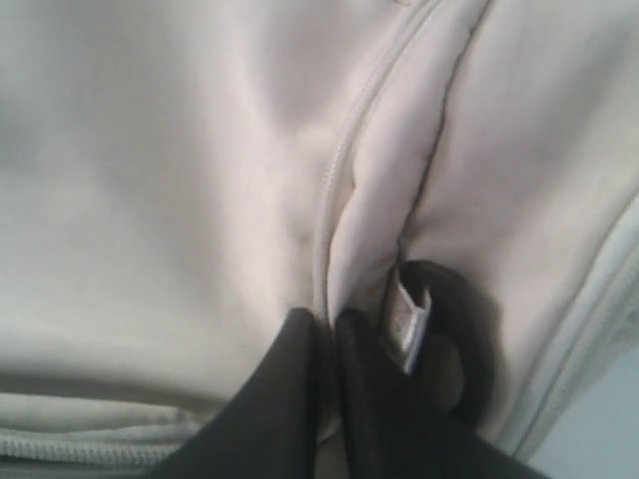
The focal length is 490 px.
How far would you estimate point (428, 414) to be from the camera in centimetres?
7.4

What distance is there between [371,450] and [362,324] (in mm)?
43

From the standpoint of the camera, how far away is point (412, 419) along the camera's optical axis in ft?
0.238

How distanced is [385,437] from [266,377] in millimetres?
27

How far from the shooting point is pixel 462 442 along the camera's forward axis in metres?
0.066

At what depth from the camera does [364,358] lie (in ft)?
0.301

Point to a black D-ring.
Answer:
(468,344)

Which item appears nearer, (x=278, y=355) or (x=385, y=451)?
(x=385, y=451)

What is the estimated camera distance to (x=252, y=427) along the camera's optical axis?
72 millimetres

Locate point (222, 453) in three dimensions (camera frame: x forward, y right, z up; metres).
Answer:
(0.065, -0.013, -0.031)

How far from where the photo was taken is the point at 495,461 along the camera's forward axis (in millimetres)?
61

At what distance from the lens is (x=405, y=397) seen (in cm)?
7.9

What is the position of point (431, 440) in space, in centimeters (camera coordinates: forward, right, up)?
(6.7, 1.5, -3.0)

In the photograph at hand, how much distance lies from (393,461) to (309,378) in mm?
29

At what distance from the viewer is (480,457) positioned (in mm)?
62
